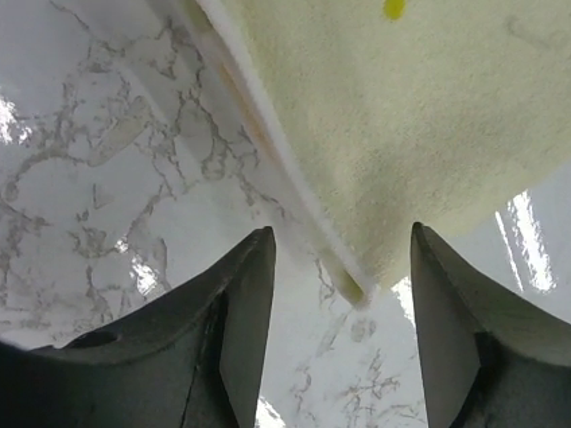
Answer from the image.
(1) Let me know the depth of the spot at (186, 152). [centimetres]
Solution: 17.9
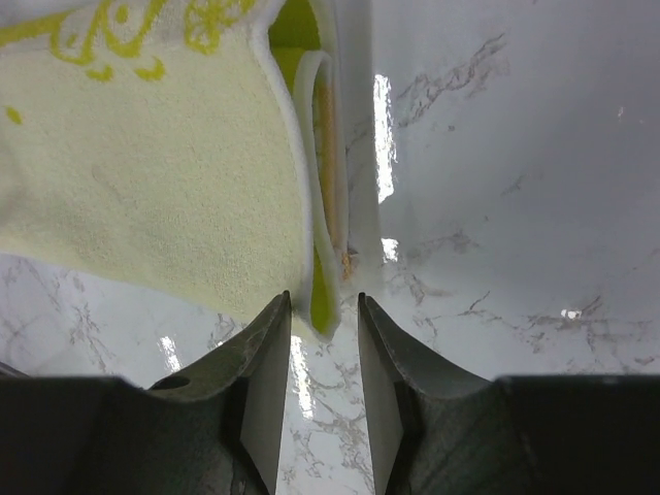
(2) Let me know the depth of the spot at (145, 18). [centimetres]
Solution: 14.2
